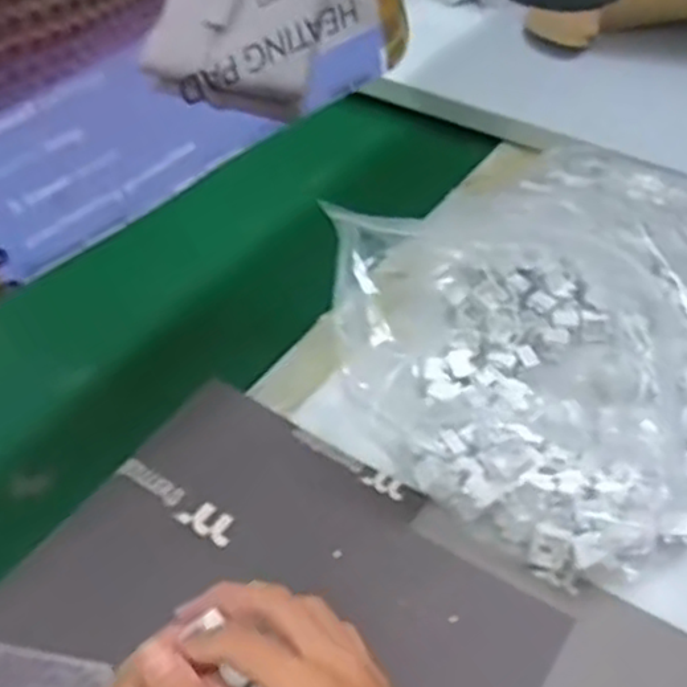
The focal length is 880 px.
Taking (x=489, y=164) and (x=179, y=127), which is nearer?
(x=179, y=127)

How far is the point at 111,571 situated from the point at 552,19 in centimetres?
67.4

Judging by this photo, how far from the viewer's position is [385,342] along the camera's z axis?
0.584 m

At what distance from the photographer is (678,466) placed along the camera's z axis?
1.631 feet

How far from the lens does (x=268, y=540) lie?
21.69 inches

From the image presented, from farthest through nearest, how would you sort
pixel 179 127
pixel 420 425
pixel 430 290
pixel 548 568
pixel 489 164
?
pixel 489 164
pixel 430 290
pixel 420 425
pixel 548 568
pixel 179 127

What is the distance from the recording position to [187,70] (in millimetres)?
374

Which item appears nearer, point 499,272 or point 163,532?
point 163,532

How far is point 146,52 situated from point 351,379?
0.236m

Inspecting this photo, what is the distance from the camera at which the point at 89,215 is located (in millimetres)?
364

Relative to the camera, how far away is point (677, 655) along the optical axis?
46.7 centimetres

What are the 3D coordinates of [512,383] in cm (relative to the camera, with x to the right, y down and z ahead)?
(11.4, 2.6, 58.2)

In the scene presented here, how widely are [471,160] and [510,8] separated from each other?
0.684 feet

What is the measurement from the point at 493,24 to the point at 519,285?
441mm

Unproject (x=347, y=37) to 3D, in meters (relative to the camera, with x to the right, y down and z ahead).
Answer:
(0.003, -0.148, 0.427)

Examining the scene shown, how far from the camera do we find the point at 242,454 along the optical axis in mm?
575

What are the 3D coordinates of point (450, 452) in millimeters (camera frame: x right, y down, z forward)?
(68, 67, 549)

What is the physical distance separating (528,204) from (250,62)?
0.358 meters

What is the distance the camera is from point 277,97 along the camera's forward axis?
1.352ft

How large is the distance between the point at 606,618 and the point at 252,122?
325mm

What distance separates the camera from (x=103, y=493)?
1.835ft

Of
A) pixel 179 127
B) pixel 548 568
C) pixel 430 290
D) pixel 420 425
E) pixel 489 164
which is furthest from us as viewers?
pixel 489 164
